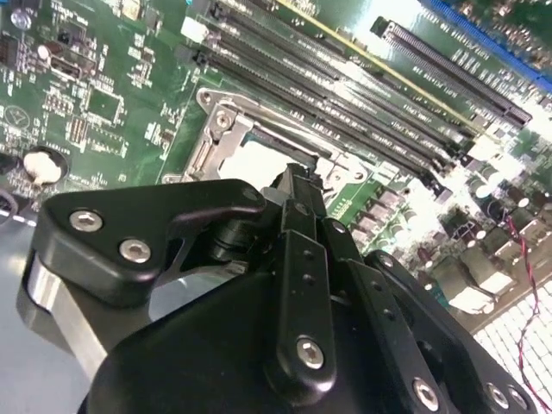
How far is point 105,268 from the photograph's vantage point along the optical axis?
64 millimetres

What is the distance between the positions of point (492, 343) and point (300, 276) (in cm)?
18.9

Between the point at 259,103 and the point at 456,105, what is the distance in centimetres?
10.1

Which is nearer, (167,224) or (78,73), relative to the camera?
(167,224)

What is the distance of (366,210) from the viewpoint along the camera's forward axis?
20.7cm

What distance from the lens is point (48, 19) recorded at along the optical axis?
0.154 m

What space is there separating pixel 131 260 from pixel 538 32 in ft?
0.608

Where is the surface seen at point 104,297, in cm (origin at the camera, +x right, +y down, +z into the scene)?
(-3.4, 1.8, 6.7)

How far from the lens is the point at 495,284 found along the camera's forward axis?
0.205 meters

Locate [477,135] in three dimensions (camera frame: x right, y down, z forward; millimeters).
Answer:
(104, -36, 173)

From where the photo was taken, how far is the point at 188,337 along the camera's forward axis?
2.45 inches

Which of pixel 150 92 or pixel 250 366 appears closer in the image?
pixel 250 366

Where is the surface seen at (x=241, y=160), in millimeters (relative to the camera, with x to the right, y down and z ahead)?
(-18, -24, 184)

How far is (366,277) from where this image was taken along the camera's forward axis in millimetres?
94

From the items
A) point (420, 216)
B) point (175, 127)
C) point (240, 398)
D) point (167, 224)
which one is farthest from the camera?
point (420, 216)

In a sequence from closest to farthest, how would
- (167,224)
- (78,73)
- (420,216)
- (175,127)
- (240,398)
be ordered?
(240,398)
(167,224)
(78,73)
(175,127)
(420,216)

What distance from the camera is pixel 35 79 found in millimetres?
169

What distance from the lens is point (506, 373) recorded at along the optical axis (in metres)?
0.086

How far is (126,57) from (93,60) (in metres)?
0.017

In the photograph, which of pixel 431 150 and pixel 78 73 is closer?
pixel 78 73

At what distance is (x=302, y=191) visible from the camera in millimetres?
137

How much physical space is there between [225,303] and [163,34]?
13.6 centimetres

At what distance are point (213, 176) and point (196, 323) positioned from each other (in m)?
0.131
